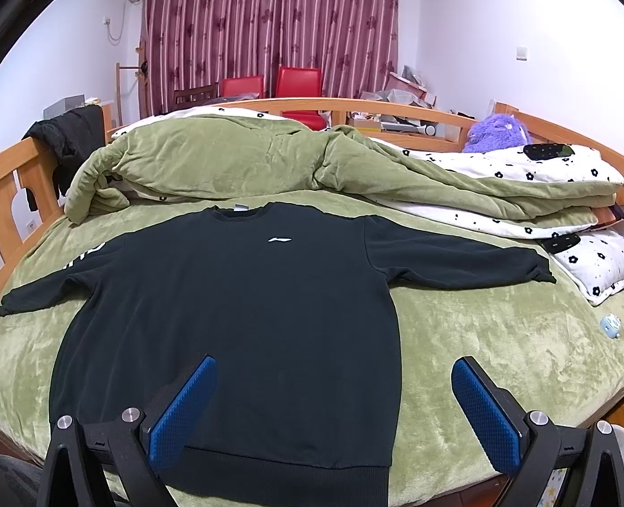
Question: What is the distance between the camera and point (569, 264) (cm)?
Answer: 48.9

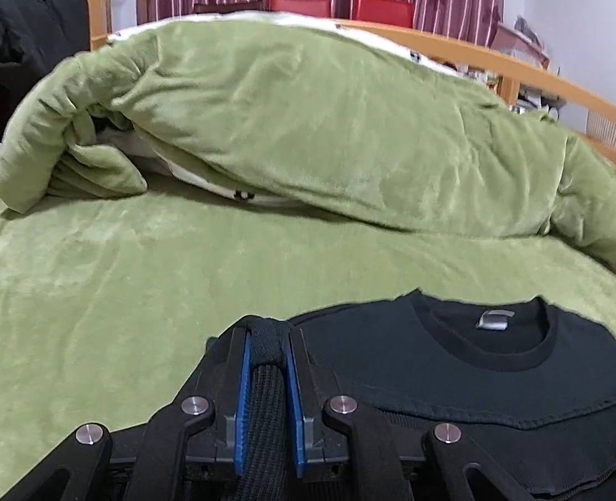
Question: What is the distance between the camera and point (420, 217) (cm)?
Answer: 43.8

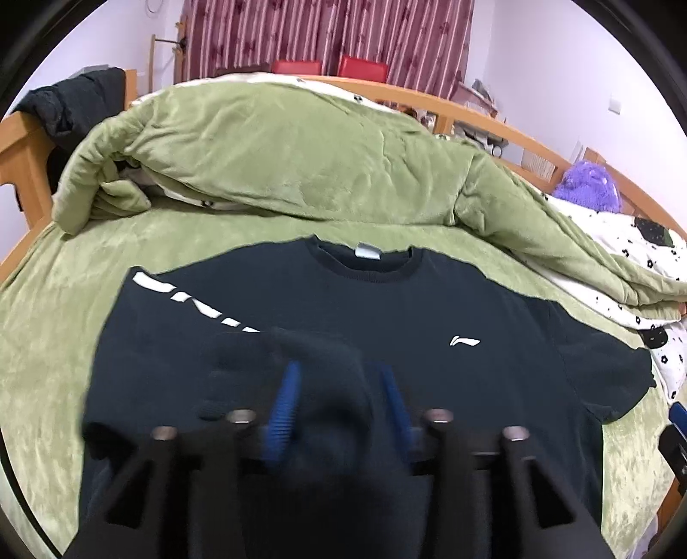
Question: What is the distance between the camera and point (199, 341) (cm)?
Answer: 22.9

